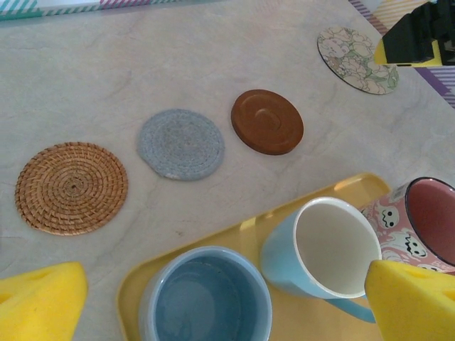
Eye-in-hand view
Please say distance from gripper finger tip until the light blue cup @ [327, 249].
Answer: Approximately 22.5 centimeters.
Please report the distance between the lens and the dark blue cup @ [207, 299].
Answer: Approximately 27.3 centimeters.
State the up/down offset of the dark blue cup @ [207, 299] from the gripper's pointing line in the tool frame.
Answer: 16.0 centimeters down.
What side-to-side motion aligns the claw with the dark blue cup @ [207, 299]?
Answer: 1.6 centimeters left.
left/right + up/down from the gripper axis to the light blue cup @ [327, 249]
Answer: 10.6 centimeters right, 12.5 centimeters down.
